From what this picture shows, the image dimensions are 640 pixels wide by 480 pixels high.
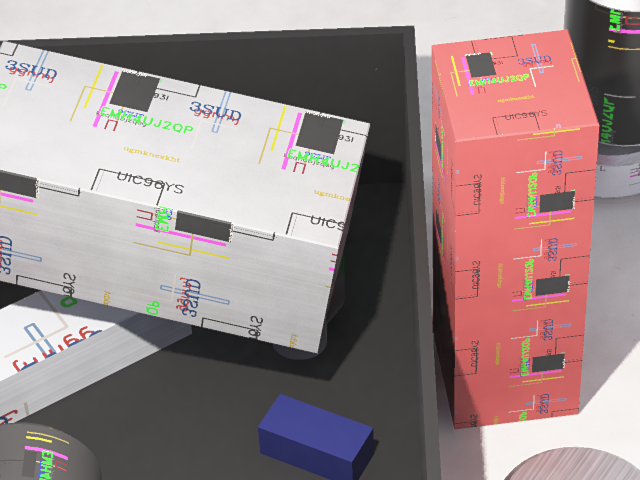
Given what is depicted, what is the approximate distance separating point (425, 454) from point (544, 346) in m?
0.140

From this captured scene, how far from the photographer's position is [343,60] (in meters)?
1.188

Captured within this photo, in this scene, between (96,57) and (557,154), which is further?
(96,57)

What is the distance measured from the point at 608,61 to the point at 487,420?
0.218m

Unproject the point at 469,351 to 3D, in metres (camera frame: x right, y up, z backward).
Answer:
(0.078, -0.058, -1.081)

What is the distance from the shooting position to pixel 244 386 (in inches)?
45.25

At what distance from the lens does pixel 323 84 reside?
3.941ft

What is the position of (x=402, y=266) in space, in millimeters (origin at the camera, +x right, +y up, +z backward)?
(48, -15, -1209)

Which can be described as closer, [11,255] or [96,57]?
[11,255]

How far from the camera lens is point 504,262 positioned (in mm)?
1036

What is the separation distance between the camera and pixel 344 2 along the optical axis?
138.5cm

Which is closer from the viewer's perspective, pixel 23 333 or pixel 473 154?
pixel 473 154

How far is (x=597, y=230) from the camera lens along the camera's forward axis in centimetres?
122.7

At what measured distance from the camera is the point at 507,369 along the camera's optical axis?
1.095 m

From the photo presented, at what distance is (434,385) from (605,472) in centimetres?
12.2

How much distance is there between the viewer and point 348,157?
3.578ft

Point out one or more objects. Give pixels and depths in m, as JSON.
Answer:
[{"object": "block", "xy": [316, 440], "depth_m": 1.092}]

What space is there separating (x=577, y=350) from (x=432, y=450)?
0.515ft
